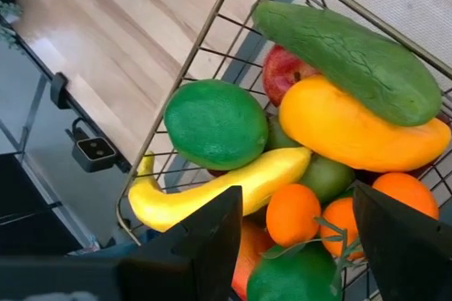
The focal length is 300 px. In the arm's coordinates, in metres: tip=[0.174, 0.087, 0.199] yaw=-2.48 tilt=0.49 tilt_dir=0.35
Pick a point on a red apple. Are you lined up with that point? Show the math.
Red apple: at (284, 70)
Spot straight below the gripper: (351, 147)
Offset right in the picture: about -0.068 m
Offset up in the picture: about 0.051 m
Picture right, in the arm's axes = (cos(yaw), sin(yaw)) = (cos(-2.48), sin(-2.48)) = (-0.789, -0.614)
Picture up, in the arm's axes = (-sin(yaw), cos(yaw)) = (0.614, -0.789)
Move = offset right * picture right + offset up * picture up = -0.068 * (-0.789, -0.614) + 0.051 * (0.614, -0.789) = (0.085, 0.002) m
Goal = tip + move = (0.174, 0.087) + (0.085, 0.002) = (0.259, 0.089) m
Length of the move = sqrt(0.085^2 + 0.002^2) = 0.085 m
Lined up (within 0.02 m)? 0.085 >= 0.02, so no
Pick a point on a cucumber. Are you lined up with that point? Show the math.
Cucumber: at (368, 65)
Spot straight below the gripper: (351, 147)
Offset right in the picture: about 0.010 m
Offset up in the picture: about 0.050 m
Picture right, in the arm's axes = (cos(yaw), sin(yaw)) = (cos(-2.48), sin(-2.48)) = (-0.789, -0.614)
Picture up, in the arm's axes = (-sin(yaw), cos(yaw)) = (0.614, -0.789)
Move = offset right * picture right + offset up * picture up = 0.010 * (-0.789, -0.614) + 0.050 * (0.614, -0.789) = (0.023, -0.046) m
Goal = tip + move = (0.174, 0.087) + (0.023, -0.046) = (0.197, 0.041) m
Length of the move = sqrt(0.023^2 + (-0.046)^2) = 0.051 m
Lined up (within 0.02 m)? 0.051 >= 0.02, so no
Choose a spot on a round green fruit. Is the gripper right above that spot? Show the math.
Round green fruit: at (216, 124)
Spot straight below the gripper: (351, 147)
Offset right in the picture: about -0.090 m
Offset up in the picture: about 0.012 m
Picture right, in the arm's axes = (cos(yaw), sin(yaw)) = (cos(-2.48), sin(-2.48)) = (-0.789, -0.614)
Picture up, in the arm's axes = (-sin(yaw), cos(yaw)) = (0.614, -0.789)
Move = offset right * picture right + offset up * picture up = -0.090 * (-0.789, -0.614) + 0.012 * (0.614, -0.789) = (0.078, 0.046) m
Goal = tip + move = (0.174, 0.087) + (0.078, 0.046) = (0.252, 0.133) m
Length of the move = sqrt(0.078^2 + 0.046^2) = 0.091 m
Lined up (within 0.02 m)? 0.091 >= 0.02, so no
